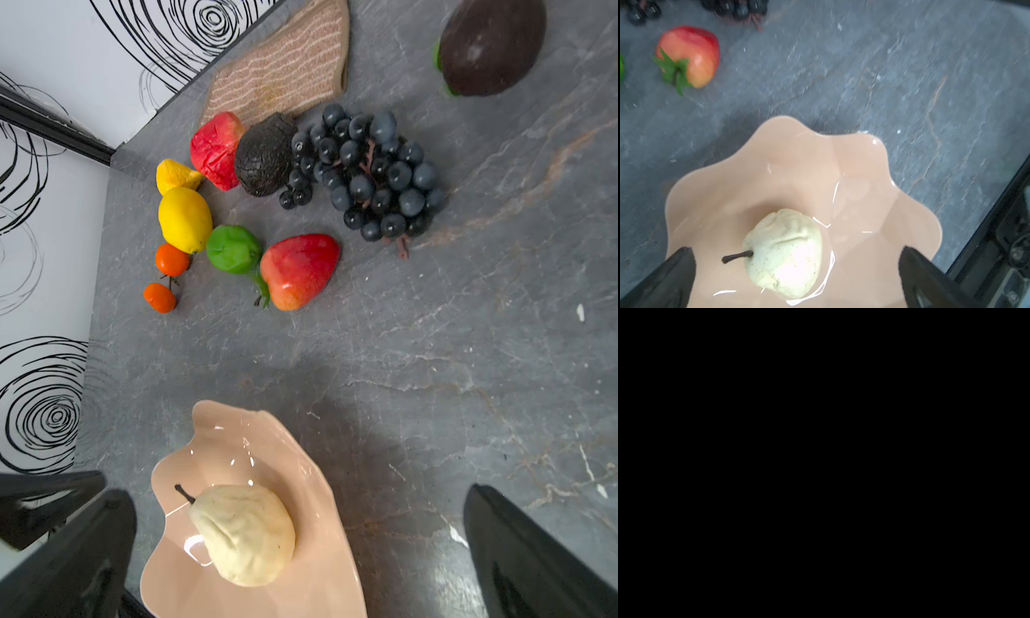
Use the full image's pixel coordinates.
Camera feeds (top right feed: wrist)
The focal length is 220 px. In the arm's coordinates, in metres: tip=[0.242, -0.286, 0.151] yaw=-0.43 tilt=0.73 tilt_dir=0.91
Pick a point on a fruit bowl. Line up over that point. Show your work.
Fruit bowl: pixel (792, 149)
Going straight down, the gripper lands at: (773, 225)
Offset right in the image ≈ 0.020 m
Offset up in the image ≈ 0.063 m
Image right, in the arm's axes = (cos(yaw), sin(yaw)) = (cos(-0.43), sin(-0.43)) = (0.909, -0.417)
Image up, in the arm's axes = (-sin(yaw), cos(yaw)) = (0.417, 0.909)
Move = offset right × image right + offset up × image up = 0.020 × (0.909, -0.417) + 0.063 × (0.417, 0.909) = (0.044, 0.049) m
Target = tip + move = (0.242, -0.286) + (0.044, 0.049) = (0.286, -0.237) m
Distance to move = √(0.044² + 0.049²) = 0.066 m
Lined up already (within 0.02 m)? 0.066 ≥ 0.02, so no
